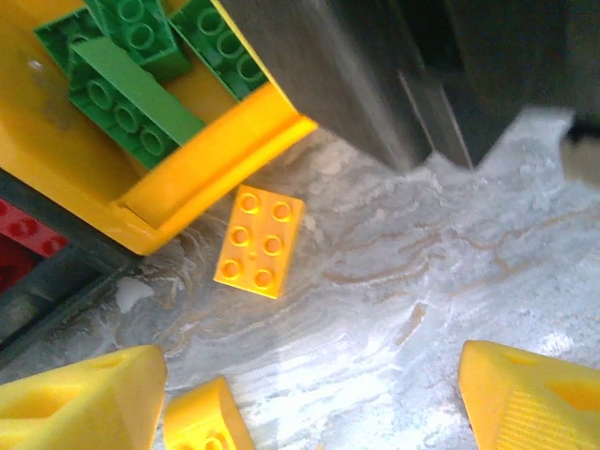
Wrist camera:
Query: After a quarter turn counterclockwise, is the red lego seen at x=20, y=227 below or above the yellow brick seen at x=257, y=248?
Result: below
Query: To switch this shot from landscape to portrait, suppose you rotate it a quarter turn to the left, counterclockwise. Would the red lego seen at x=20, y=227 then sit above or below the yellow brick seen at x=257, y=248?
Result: below
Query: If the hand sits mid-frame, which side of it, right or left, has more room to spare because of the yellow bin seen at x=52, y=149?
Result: right
